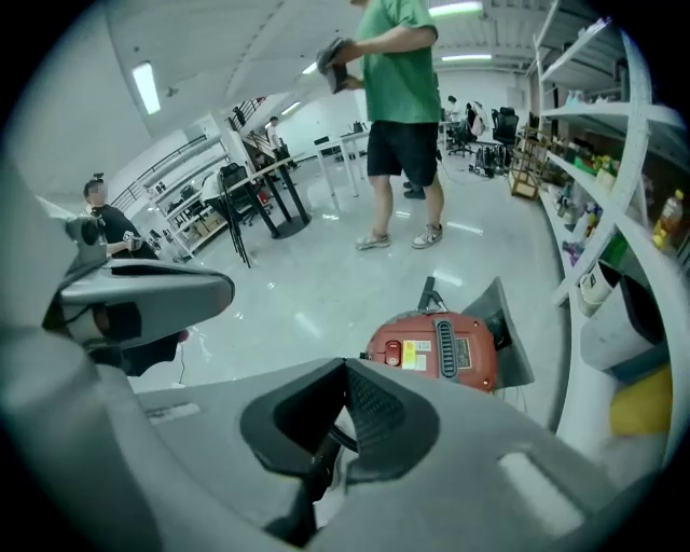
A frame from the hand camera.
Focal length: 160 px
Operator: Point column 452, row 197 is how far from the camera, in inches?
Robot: 58.4 in
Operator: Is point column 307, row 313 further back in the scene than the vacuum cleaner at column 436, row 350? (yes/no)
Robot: yes
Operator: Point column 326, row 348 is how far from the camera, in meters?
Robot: 0.794 m
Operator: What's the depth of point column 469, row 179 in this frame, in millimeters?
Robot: 1729 mm
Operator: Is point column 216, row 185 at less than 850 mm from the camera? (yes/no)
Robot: no
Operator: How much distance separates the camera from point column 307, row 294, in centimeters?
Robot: 108.0 cm
